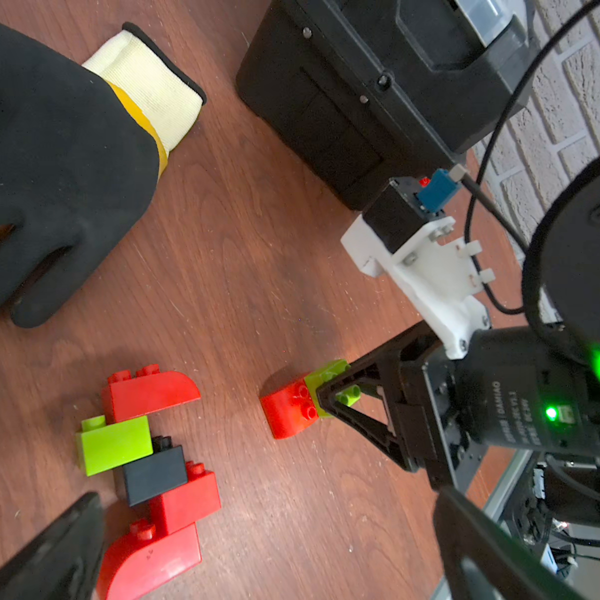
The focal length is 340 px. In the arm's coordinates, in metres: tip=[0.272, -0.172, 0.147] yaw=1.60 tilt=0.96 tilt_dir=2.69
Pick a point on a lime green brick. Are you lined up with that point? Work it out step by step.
Lime green brick: at (114, 444)
Spot straight below the gripper: (163, 471)
Gap right in the image ≈ -0.026 m
Gap up in the image ≈ 0.013 m
Image right, in the arm's axes = (cos(yaw), sin(yaw)) = (cos(1.60), sin(1.60)) = (-0.029, 1.000)
Image up, in the arm's axes = (-sin(yaw), cos(yaw)) = (-1.000, -0.029)
Move = gap right * image right + gap up * image up = -0.026 * (-0.029, 1.000) + 0.013 * (-1.000, -0.029) = (-0.012, -0.026) m
Goal = tip + move = (0.272, -0.172) + (-0.012, -0.026) = (0.260, -0.198) m
Distance to move = sqrt((-0.012)^2 + (-0.026)^2) = 0.029 m
Lined up (within 0.02 m)? 0.029 >= 0.02, so no
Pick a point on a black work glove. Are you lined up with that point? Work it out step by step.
Black work glove: at (47, 161)
Spot straight below the gripper: (163, 471)
Gap right in the image ≈ -0.082 m
Gap up in the image ≈ 0.163 m
Image right, in the arm's axes = (cos(yaw), sin(yaw)) = (cos(1.60), sin(1.60)) = (-0.029, 1.000)
Image up, in the arm's axes = (-sin(yaw), cos(yaw)) = (-1.000, -0.029)
Move = gap right * image right + gap up * image up = -0.082 * (-0.029, 1.000) + 0.163 * (-1.000, -0.029) = (-0.161, -0.087) m
Goal = tip + move = (0.272, -0.172) + (-0.161, -0.087) = (0.111, -0.259) m
Distance to move = sqrt((-0.161)^2 + (-0.087)^2) = 0.183 m
Lined up (within 0.02 m)? 0.183 >= 0.02, so no
